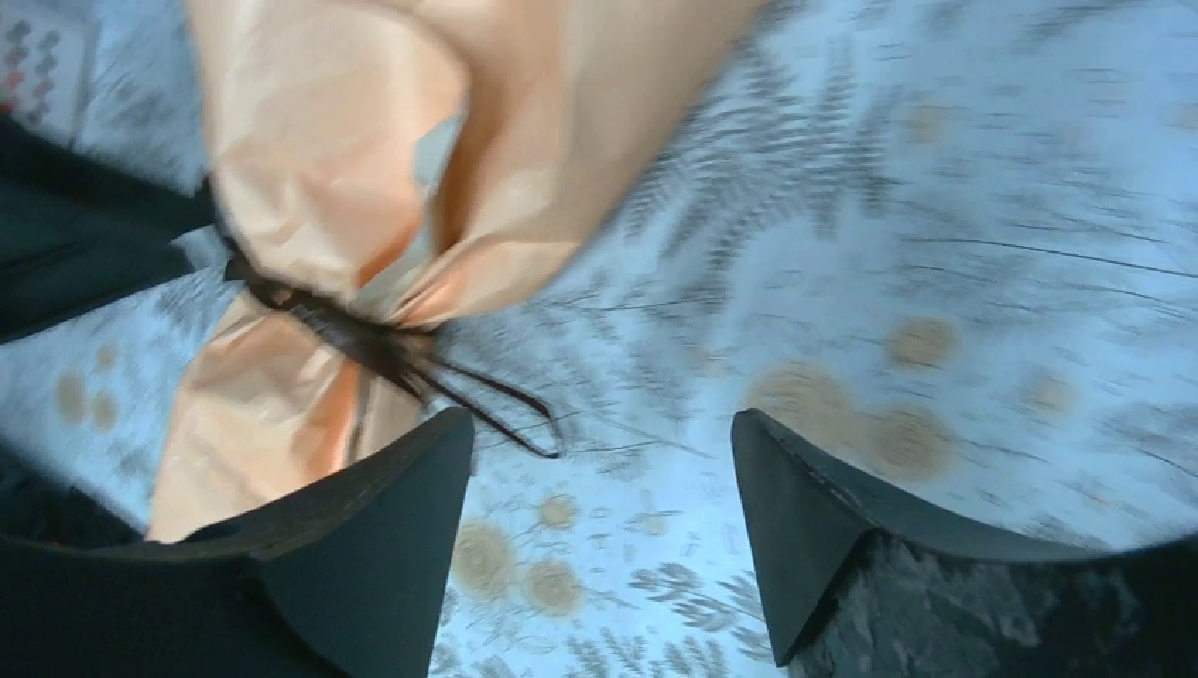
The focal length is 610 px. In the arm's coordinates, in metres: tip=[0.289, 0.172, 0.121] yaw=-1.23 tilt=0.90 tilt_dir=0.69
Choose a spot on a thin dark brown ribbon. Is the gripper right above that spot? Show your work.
Thin dark brown ribbon: at (376, 345)
Going straight down, the gripper lands at: (716, 378)
Offset right in the image ≈ -0.140 m
Offset up in the image ≈ 0.014 m
Image right, in the arm's axes = (cos(yaw), sin(yaw)) = (cos(-1.23), sin(-1.23)) = (0.334, -0.942)
Image up, in the arm's axes = (-sin(yaw), cos(yaw)) = (0.942, 0.334)
Move = offset right · image right + offset up · image up = -0.140 · (0.334, -0.942) + 0.014 · (0.942, 0.334) = (-0.034, 0.137) m
Goal = tip + move = (0.289, 0.172) + (-0.034, 0.137) = (0.255, 0.309) m
Distance to move = √((-0.034)² + 0.137²) = 0.141 m
Lined up (within 0.02 m)? 0.141 ≥ 0.02, so no
